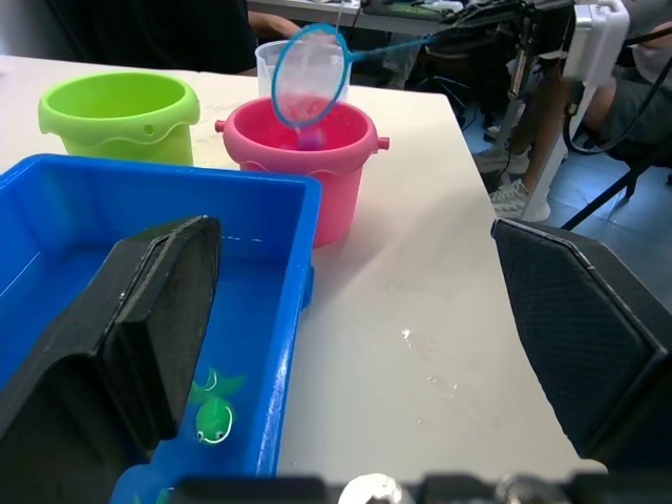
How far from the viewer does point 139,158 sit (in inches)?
11.66

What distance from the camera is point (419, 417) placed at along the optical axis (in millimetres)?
220

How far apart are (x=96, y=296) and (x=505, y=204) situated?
1522 millimetres

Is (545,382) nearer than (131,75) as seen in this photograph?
Yes

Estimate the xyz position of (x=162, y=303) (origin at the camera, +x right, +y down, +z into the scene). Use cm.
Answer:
(-2.6, 0.8, 6.1)

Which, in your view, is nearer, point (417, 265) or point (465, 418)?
point (465, 418)

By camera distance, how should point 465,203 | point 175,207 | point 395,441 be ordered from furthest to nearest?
point 465,203, point 175,207, point 395,441

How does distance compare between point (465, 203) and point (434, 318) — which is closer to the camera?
point (434, 318)

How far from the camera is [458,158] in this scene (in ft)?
1.53

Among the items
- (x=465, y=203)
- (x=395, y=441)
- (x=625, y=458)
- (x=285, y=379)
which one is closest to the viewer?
(x=625, y=458)

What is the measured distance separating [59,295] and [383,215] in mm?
256

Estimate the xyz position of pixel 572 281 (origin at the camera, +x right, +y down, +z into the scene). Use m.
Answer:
(0.040, 0.005, 0.068)

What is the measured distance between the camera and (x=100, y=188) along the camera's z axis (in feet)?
0.88

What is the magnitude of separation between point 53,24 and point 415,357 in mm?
946

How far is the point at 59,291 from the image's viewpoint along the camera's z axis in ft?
0.86

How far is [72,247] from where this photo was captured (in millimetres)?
287

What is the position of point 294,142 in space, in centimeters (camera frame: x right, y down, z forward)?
(-3.3, -9.1, 34.6)

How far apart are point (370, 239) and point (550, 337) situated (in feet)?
0.89

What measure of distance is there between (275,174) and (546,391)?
21.4 centimetres

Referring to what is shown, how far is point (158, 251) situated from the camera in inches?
2.67

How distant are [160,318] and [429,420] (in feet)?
0.64

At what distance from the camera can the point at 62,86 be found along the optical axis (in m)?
0.32

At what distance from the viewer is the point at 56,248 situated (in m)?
0.28
